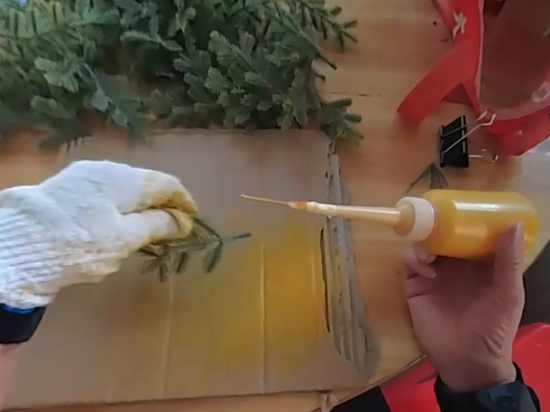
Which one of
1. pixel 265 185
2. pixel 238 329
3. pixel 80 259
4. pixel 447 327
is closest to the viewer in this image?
pixel 80 259

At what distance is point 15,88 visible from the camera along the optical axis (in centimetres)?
45.0

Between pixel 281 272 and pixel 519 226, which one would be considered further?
pixel 281 272

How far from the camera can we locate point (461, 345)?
0.878 ft

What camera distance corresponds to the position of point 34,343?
1.045 ft

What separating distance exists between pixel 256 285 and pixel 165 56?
0.874 ft

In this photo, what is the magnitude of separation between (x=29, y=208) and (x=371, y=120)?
0.323 metres

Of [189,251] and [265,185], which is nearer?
[189,251]

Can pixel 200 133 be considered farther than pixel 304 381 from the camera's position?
Yes

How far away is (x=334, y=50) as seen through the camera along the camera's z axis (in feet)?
1.636

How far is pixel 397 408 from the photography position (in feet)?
1.928

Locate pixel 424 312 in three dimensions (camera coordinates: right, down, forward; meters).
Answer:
(0.121, 0.087, 0.299)

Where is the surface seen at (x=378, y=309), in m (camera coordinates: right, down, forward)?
(0.090, 0.090, 0.324)

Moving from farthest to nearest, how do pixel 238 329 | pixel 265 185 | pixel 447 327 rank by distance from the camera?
pixel 265 185, pixel 238 329, pixel 447 327

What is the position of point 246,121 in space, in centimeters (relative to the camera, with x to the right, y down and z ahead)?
(-2.5, -7.9, 40.5)

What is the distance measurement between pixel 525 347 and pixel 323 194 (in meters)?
0.492

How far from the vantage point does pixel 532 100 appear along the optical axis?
413 mm

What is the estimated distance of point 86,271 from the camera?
24.1 centimetres

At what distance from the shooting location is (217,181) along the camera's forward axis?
15.32 inches

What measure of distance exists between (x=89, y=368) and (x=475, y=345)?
0.291 m

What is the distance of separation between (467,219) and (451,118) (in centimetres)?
20.8

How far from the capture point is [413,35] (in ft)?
1.670
